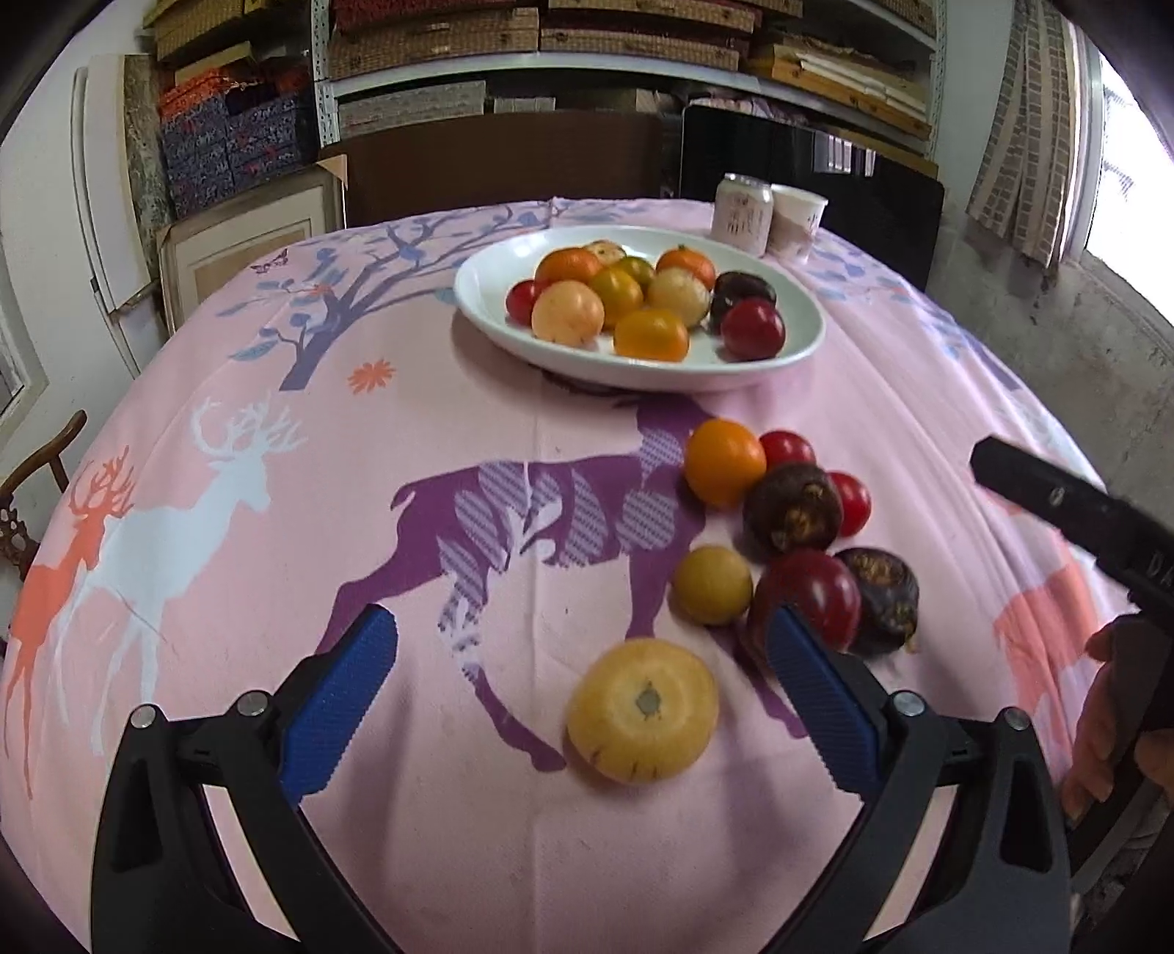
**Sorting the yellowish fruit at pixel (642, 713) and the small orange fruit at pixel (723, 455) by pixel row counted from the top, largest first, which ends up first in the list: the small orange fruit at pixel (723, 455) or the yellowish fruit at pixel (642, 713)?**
the yellowish fruit

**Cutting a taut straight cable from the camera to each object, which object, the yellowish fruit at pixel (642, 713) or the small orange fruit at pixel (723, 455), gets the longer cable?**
the small orange fruit

